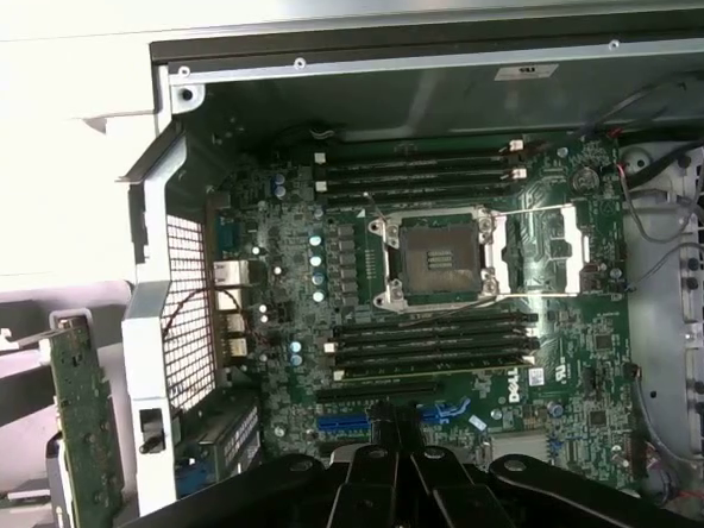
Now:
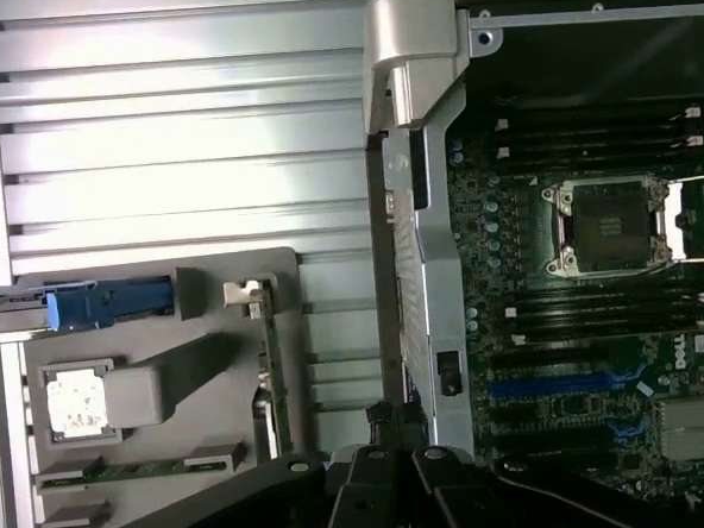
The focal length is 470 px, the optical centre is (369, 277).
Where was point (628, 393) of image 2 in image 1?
[460, 426]
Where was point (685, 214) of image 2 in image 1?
[516, 246]
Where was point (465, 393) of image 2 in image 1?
[170, 450]
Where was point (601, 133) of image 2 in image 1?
[429, 165]
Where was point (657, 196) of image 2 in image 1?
[486, 229]
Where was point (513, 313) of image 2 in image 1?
[332, 348]
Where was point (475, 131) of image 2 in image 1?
[301, 164]
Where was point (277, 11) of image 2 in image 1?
hidden
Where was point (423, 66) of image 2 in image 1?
[129, 122]
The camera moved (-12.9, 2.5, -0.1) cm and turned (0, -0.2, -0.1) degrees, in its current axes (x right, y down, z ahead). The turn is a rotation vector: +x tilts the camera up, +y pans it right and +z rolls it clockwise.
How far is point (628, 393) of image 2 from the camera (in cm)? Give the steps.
In image 1: (460, 426)
Lens distortion: small
Without the rotation = (460, 426) rotated by (0, 0.2, 0.1) degrees = (461, 426)
Shift in x = 461 - 628 = -167 px
Pixels from centre = 461 - 369 = 92 px
Depth = (focal length * move right - pixels from centre * move ahead) / shift = (470 * (-12.9) - 92 * (-0.1)) / (-167) = (-6063 - (-9.2)) / (-167) = -6053.8 / (-167) = 36.3 cm
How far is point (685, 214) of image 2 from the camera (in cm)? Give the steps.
In image 1: (516, 246)
Lens distortion: small
Without the rotation = (516, 246) rotated by (0, 0.2, 0.1) degrees = (518, 246)
Shift in x = 518 - 685 = -167 px
Pixels from centre = 518 - 369 = 149 px
Depth = (focal length * move right - pixels from centre * move ahead) / shift = (470 * (-12.9) - 149 * (-0.1)) / (-167) = (-6063 - (-14.9)) / (-167) = -6048.1 / (-167) = 36.2 cm
